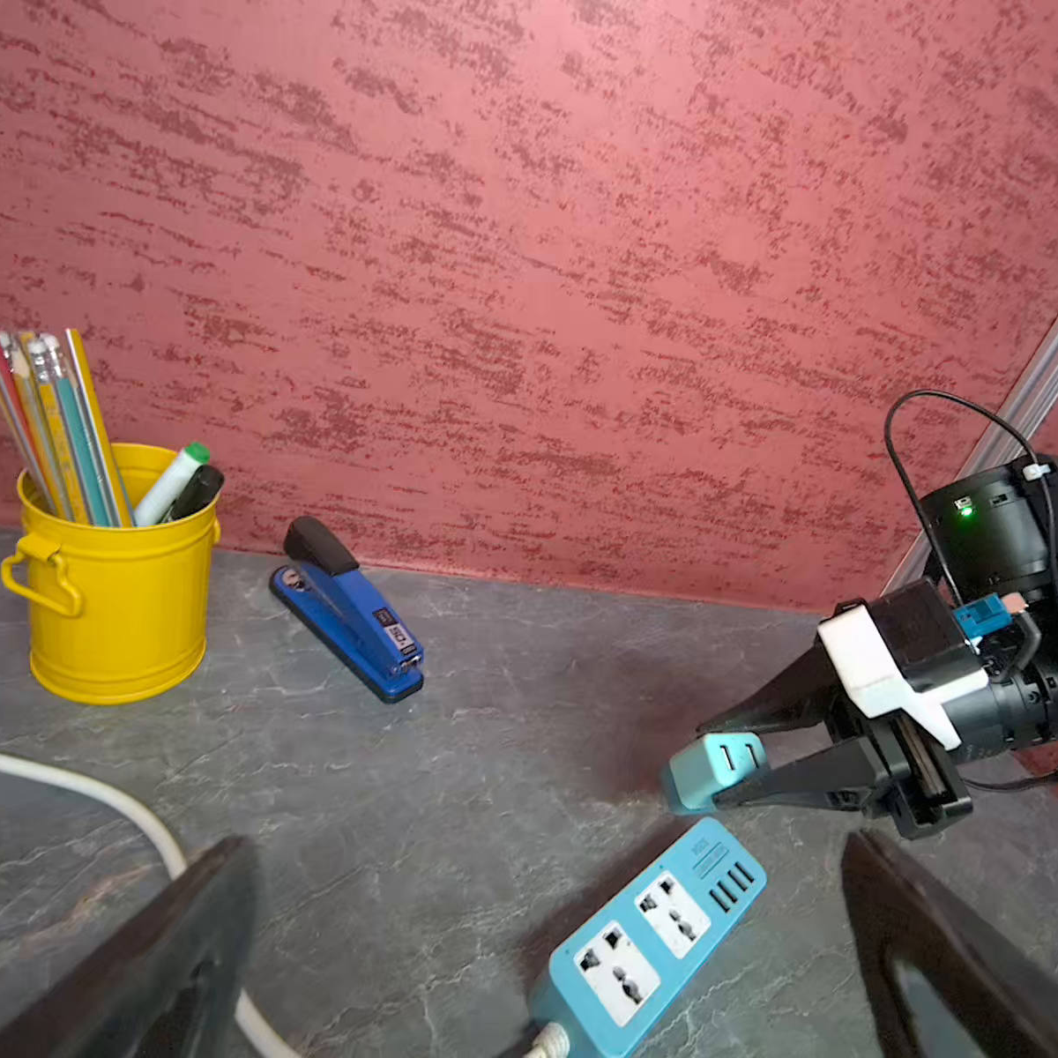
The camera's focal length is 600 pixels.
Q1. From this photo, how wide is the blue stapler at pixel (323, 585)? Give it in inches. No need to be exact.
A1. Roughly 2 inches

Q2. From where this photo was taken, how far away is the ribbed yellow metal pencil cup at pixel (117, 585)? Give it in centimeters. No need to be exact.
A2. Roughly 32 centimeters

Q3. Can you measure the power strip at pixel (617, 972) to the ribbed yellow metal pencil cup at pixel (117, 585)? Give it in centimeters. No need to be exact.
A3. Roughly 32 centimeters

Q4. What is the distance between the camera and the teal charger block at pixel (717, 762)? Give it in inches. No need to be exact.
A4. Roughly 12 inches

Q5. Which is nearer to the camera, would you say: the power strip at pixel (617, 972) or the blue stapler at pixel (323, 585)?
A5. The power strip

